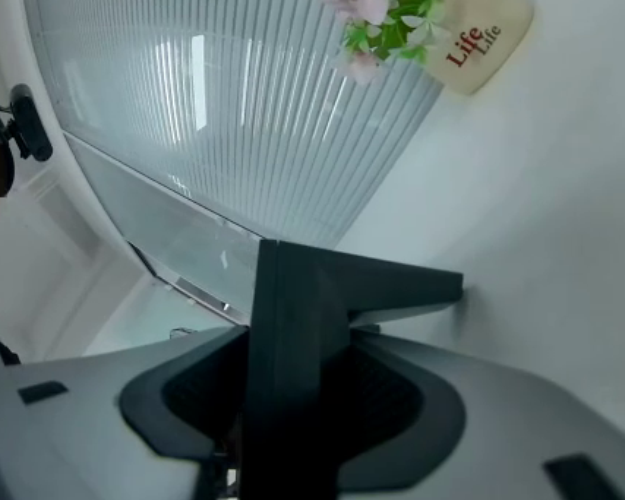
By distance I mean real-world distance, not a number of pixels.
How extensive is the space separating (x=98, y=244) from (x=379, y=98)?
3.549m

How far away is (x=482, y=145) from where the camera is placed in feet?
0.482

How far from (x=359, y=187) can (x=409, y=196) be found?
0.727 ft

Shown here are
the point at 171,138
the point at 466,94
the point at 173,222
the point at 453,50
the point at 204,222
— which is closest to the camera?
the point at 453,50

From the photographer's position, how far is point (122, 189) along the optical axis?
878 mm

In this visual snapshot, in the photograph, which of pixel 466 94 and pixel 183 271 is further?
pixel 183 271

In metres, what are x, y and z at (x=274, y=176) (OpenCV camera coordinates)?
(-0.095, -0.188, 0.535)

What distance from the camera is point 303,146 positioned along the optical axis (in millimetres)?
447

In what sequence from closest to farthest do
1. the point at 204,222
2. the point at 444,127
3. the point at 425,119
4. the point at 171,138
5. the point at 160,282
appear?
the point at 444,127
the point at 425,119
the point at 171,138
the point at 204,222
the point at 160,282

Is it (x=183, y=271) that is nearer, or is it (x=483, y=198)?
(x=483, y=198)

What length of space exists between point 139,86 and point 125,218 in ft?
3.678

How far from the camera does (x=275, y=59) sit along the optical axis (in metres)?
0.314

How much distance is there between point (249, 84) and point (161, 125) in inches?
13.81

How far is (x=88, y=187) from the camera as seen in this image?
41.11 inches

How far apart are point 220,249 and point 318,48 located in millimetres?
836

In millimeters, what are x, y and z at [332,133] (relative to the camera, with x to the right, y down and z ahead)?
(44, -229, 403)

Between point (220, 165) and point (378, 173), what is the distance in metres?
0.426

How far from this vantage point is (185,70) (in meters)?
0.359

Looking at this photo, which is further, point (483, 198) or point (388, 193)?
point (388, 193)

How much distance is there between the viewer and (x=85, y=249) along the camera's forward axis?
6.825ft

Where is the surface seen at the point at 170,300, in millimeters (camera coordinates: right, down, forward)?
(-1655, 636, 2298)

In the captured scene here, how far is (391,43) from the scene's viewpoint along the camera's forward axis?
0.456 ft

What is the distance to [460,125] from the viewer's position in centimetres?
18.9
